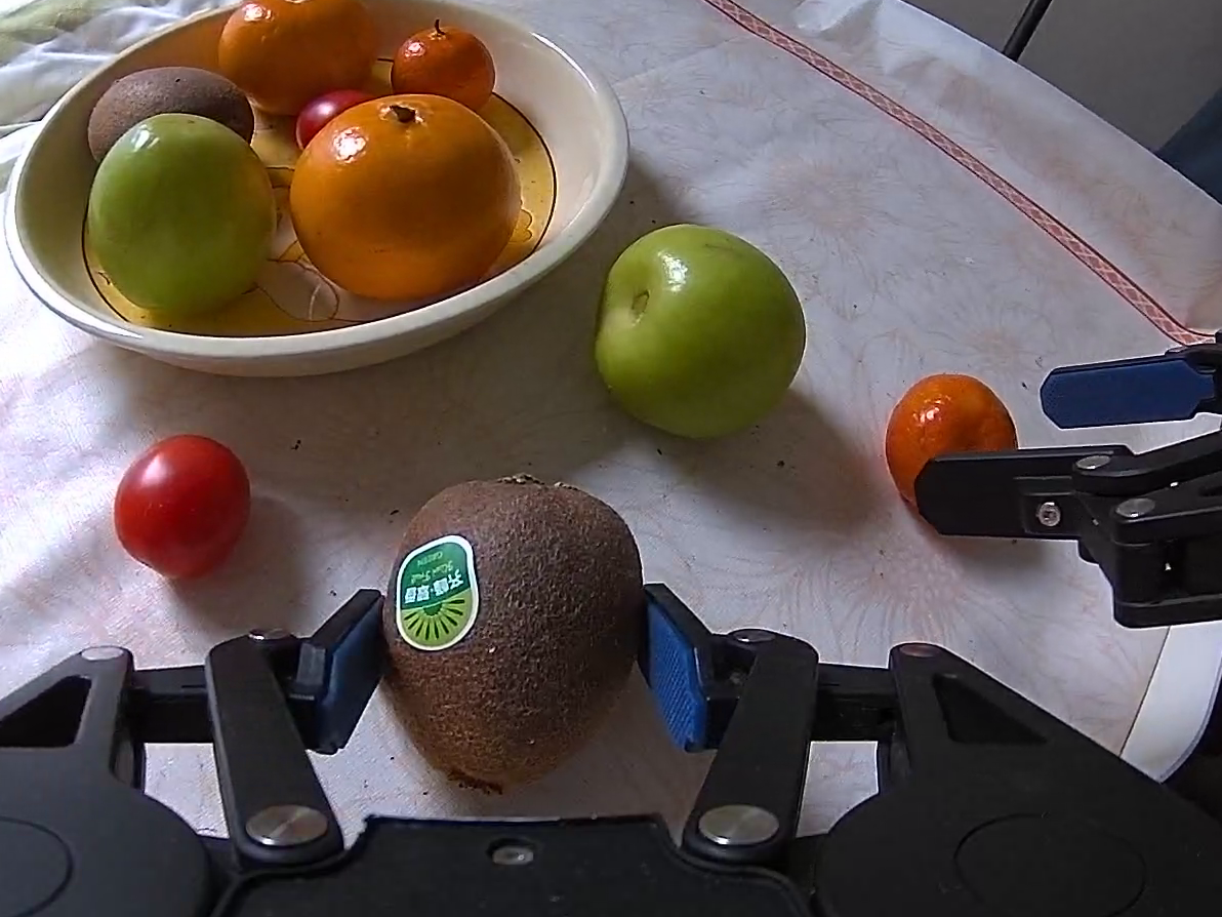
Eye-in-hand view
1. Suppose a light puff of air blows the green apple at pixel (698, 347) slightly toward the camera's left. Do the green apple and the brown kiwi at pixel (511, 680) end up closer together or further apart?
closer together
2. In image pixels, stepping by dx = x of the green apple minus x of the brown kiwi moves you which way, right or left?
right
3. Counting pixel rows from the top of the image, which of the brown kiwi or the green apple has the lower row index?
the green apple
